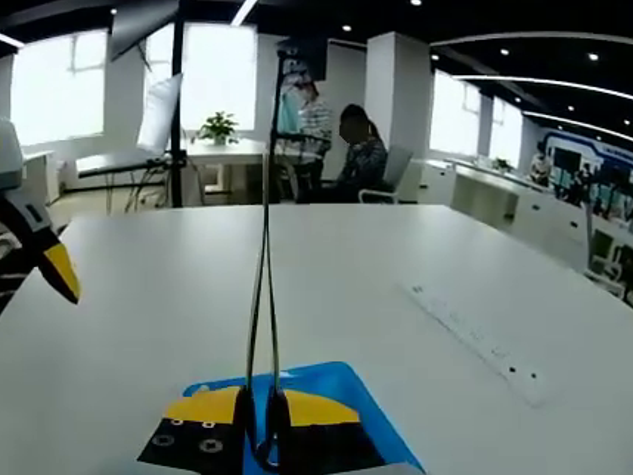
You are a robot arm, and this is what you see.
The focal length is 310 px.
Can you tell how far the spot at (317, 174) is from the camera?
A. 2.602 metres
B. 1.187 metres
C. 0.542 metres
A
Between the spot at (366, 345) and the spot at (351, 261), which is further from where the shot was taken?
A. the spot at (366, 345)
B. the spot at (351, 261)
B
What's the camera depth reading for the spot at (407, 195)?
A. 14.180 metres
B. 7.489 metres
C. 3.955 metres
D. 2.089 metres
C
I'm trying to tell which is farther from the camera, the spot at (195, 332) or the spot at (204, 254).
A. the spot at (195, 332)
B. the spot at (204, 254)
B
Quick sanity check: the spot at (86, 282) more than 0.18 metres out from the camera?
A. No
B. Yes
B
